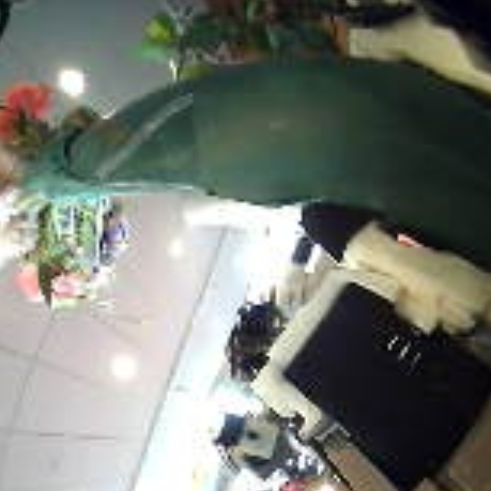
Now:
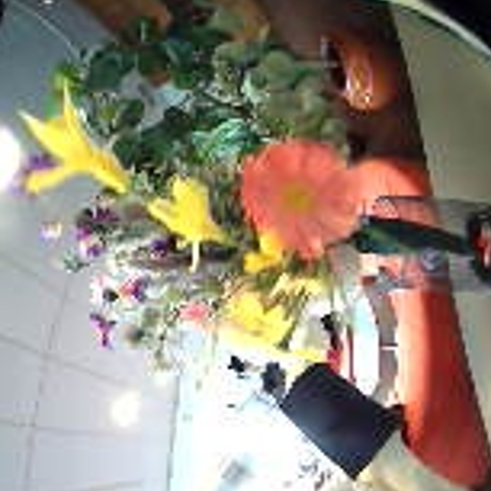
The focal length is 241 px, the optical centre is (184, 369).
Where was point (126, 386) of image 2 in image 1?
[129, 344]
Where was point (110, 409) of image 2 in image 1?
[110, 360]
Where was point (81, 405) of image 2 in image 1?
[84, 352]
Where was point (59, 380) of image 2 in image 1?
[68, 322]
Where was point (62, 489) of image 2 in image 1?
[47, 430]
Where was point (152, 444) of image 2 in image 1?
[140, 406]
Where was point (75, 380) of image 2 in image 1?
[83, 325]
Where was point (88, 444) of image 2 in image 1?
[81, 391]
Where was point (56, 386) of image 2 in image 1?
[64, 327]
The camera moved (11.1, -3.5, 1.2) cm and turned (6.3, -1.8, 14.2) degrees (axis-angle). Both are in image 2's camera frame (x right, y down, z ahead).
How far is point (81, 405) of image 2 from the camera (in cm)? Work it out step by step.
Match in image 1: (84, 352)
Lens distortion: too large to triangulate
Estimated depth ≈ 200.9 cm
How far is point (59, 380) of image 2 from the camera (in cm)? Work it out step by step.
Match in image 1: (68, 322)
Lens distortion: too large to triangulate
Estimated depth ≈ 182.0 cm
